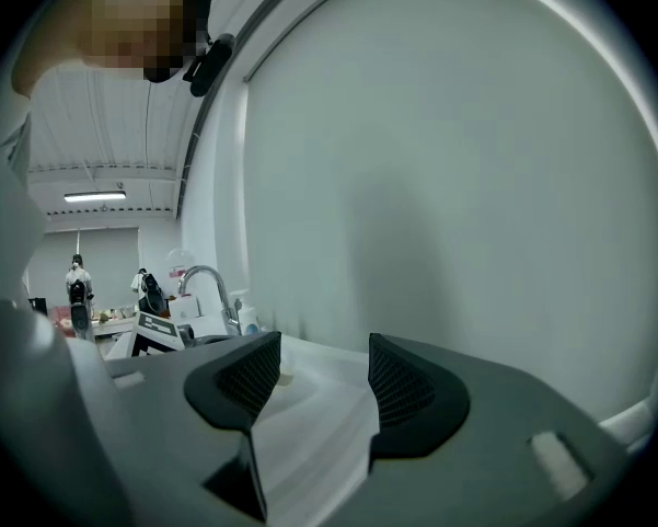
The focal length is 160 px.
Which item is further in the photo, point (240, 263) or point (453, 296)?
point (240, 263)

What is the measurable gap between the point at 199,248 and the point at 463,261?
4.580 feet

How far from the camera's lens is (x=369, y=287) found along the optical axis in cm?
38.8

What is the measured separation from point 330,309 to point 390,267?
21.3 centimetres

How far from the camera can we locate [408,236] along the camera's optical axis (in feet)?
1.060

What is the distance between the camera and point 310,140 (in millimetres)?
467

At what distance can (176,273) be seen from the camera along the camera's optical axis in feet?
4.037

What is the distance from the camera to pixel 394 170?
0.323m

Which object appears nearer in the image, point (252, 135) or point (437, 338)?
point (437, 338)

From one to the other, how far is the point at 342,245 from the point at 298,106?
59.7 centimetres

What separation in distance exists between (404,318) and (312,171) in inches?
18.97

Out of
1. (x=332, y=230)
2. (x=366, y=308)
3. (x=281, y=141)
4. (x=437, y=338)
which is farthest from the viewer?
(x=281, y=141)

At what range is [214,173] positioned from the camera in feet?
2.224

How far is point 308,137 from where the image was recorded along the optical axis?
0.473m

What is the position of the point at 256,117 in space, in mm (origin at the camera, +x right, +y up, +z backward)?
(-413, 837, -705)

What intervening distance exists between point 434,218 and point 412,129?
0.209 m

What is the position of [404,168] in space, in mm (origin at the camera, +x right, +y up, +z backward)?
(165, 204, -309)

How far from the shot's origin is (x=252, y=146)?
0.728 metres

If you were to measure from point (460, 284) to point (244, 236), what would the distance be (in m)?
0.870

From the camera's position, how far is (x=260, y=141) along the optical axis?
67.5 cm

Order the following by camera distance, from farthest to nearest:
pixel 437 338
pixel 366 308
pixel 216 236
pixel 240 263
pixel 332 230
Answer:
1. pixel 240 263
2. pixel 216 236
3. pixel 332 230
4. pixel 366 308
5. pixel 437 338

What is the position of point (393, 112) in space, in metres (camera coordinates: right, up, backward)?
(0.160, 0.363, -0.297)

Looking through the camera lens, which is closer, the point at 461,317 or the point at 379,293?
the point at 461,317
